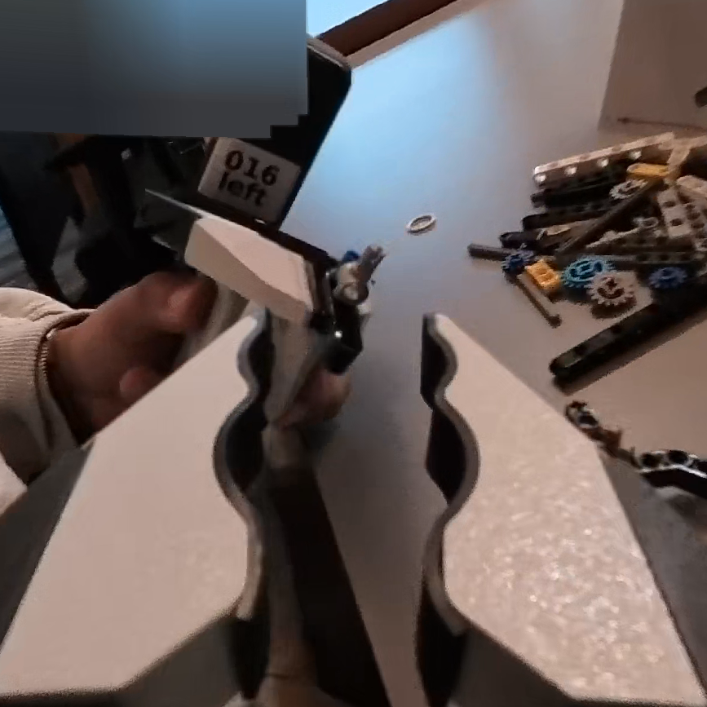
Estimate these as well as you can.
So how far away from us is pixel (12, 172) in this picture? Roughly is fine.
106 centimeters
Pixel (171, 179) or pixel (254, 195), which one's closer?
pixel (254, 195)
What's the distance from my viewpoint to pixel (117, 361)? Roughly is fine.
27 centimeters
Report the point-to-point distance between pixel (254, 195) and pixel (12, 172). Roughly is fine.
93 centimeters
